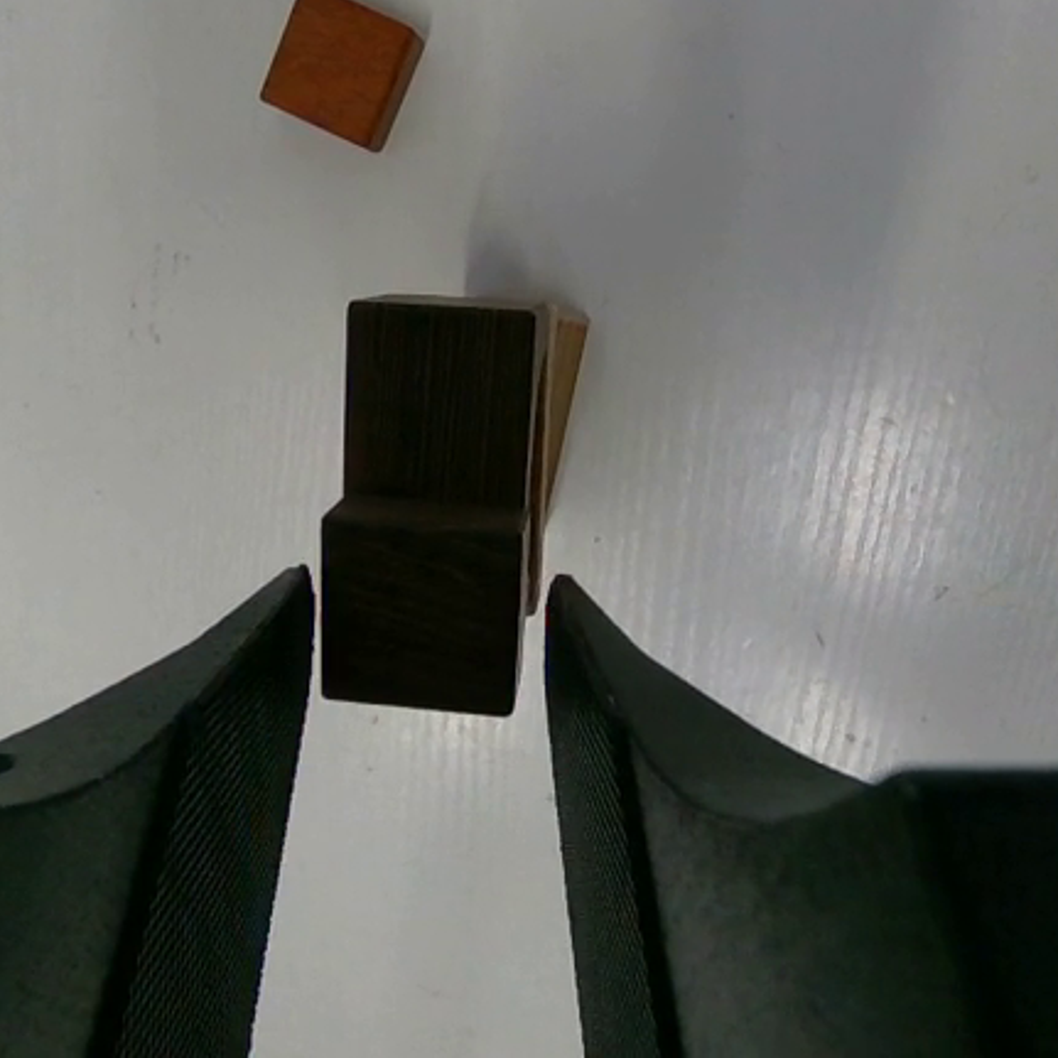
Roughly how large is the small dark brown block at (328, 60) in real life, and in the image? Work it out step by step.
Real size ≈ 3.2 cm
Endpoints: (280, 39), (404, 94)
Size in pixels = √((404 − 280)² + (94 − 39)²) = 136 px
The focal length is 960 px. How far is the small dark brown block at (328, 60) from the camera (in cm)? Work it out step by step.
Depth = focal length × real size / size in pixels = 960 × 3.2 / 136 = 22.6 cm
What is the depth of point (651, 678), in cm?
10.1
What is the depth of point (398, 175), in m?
0.245
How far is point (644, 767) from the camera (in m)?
0.077
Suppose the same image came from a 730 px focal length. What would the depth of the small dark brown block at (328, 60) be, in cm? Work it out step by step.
Depth = focal length × real size / size in pixels = 730 × 3.2 / 136 = 17.2 cm
